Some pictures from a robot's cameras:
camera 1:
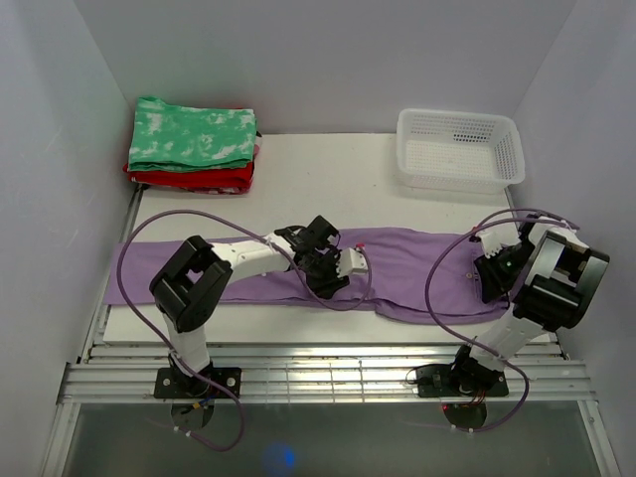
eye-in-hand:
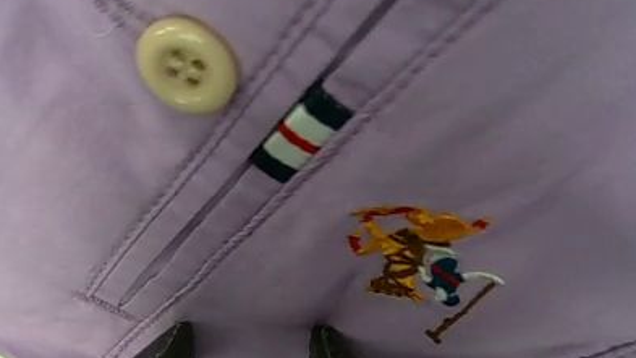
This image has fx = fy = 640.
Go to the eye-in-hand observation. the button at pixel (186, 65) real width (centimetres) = 1.7
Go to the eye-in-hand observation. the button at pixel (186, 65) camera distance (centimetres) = 10.3
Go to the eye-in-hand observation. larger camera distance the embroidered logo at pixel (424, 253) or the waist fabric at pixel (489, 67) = embroidered logo
